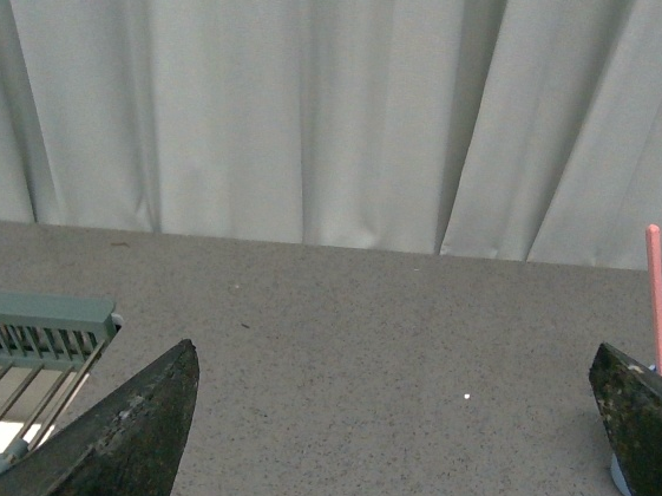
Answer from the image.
<question>Please estimate the fingertips' distance from the thin pink chopstick. [cm]</question>
<answer>About 28.1cm straight-line.</answer>
